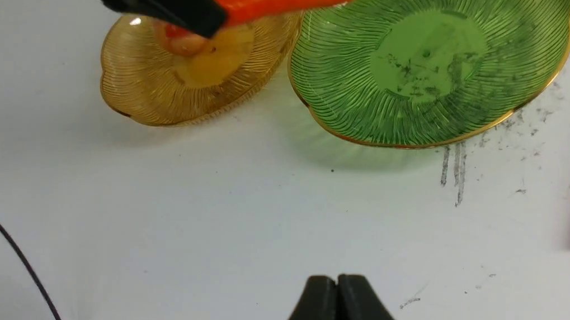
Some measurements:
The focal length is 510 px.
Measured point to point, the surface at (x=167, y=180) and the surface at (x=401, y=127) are 0.264 meters apart.
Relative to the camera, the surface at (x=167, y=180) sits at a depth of 0.567 meters.
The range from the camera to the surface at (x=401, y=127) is 0.458 meters.
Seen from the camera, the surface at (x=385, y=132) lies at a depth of 0.460 meters.
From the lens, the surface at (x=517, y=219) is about 0.381 meters away.
